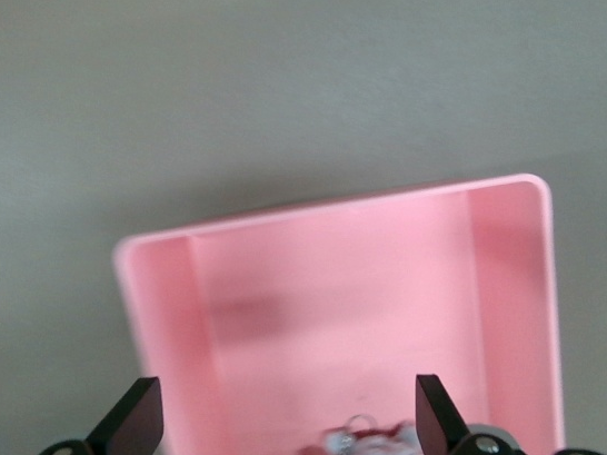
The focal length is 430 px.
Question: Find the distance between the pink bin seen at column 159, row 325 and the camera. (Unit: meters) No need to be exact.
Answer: About 0.27 m.

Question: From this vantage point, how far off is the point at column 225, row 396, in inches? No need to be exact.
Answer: About 14 in.

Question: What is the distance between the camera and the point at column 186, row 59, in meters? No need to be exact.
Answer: About 0.31 m.

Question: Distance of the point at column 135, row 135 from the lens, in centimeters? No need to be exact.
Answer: About 32 cm.

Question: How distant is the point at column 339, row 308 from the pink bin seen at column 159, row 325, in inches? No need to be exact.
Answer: About 5 in.

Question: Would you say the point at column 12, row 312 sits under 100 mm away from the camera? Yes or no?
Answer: No.

